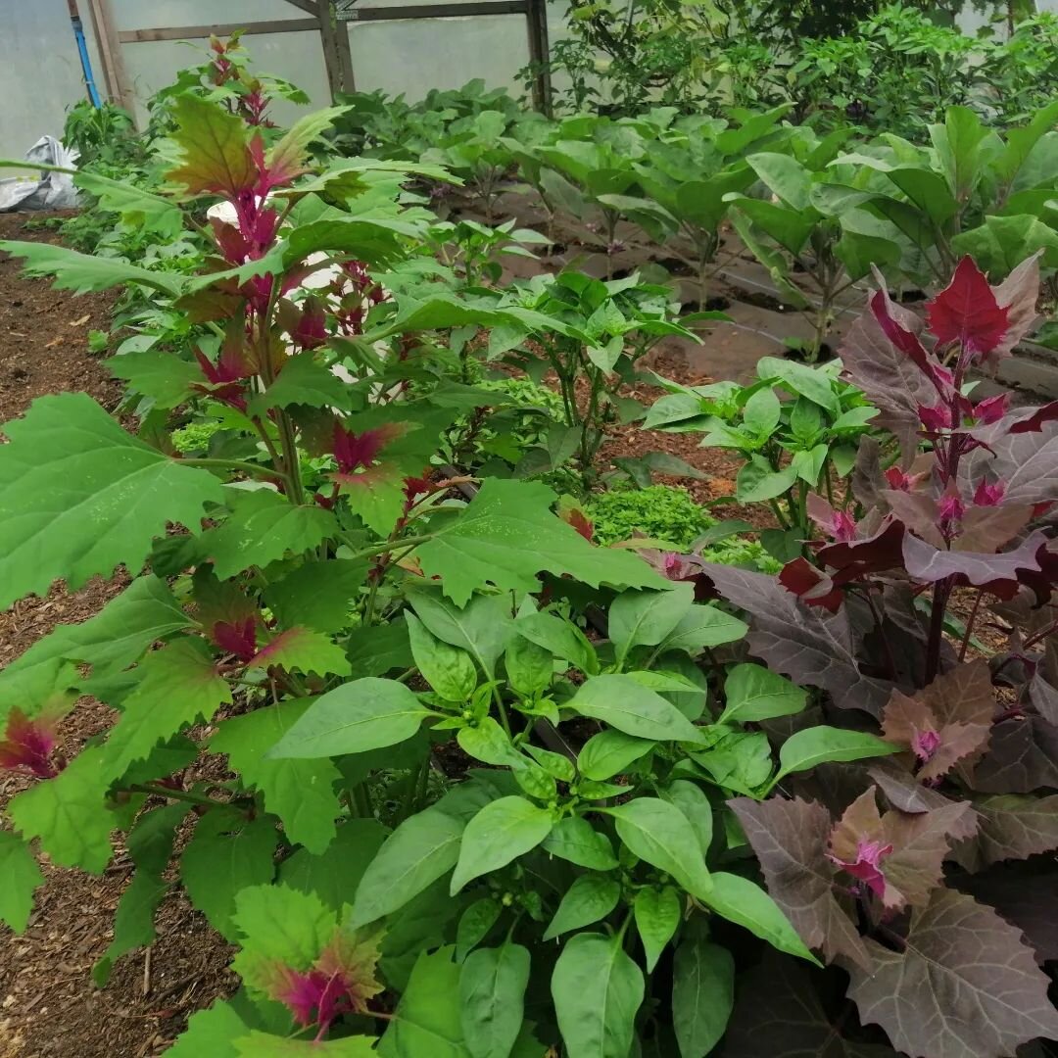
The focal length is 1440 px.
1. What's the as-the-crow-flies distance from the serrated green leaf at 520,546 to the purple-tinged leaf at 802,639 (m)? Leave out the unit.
0.169
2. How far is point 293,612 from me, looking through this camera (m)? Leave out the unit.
0.818
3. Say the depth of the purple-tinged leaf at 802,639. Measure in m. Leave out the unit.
0.819
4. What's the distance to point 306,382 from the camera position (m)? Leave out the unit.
0.800
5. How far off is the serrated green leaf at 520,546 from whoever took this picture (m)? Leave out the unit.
0.813
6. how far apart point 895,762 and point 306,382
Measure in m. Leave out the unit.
0.380
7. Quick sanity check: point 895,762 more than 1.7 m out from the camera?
No.
